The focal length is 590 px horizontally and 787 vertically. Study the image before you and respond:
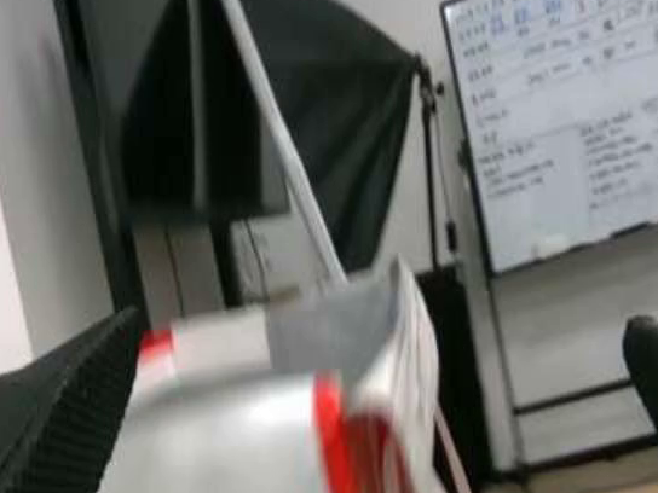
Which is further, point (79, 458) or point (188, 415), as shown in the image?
point (188, 415)

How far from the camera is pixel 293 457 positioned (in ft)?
0.553

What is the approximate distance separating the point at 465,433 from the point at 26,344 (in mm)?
2217

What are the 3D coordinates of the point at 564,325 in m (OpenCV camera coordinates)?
(1.088, 0.277, 2.690)

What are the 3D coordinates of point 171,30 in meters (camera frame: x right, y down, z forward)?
(-0.279, -0.286, 1.065)

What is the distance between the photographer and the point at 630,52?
232.5cm

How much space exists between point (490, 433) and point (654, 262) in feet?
3.051

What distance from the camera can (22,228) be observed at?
0.856 m

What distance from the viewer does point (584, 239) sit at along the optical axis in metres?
2.391

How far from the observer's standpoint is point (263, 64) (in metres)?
1.182

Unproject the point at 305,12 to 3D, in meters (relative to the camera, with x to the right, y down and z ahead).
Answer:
(-0.049, -0.378, 1.302)

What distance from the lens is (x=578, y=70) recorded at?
2354mm

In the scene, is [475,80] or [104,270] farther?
[475,80]

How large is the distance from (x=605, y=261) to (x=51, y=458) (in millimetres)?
2861

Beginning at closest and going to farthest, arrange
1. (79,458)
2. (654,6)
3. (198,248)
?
(79,458) → (198,248) → (654,6)

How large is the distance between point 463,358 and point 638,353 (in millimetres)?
2662

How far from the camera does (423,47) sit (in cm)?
261.5

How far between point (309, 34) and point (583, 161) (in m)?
1.526

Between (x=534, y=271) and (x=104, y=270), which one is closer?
(x=104, y=270)

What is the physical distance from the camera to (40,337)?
851mm

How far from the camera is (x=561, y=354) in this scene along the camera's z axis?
2699 millimetres

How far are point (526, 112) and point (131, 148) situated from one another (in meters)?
1.875

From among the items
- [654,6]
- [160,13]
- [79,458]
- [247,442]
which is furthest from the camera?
[654,6]
